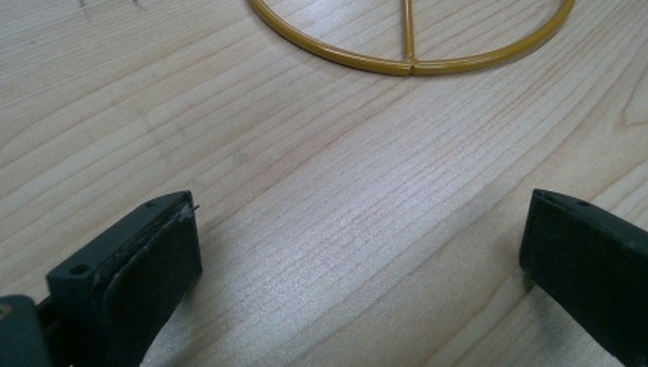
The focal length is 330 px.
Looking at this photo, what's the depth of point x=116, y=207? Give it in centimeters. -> about 10.4 cm
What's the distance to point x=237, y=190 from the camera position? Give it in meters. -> about 0.107 m
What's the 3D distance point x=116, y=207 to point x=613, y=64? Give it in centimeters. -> about 18.7 cm
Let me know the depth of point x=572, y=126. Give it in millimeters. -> about 116 mm
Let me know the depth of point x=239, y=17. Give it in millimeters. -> about 143 mm
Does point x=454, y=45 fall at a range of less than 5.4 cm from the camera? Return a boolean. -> false
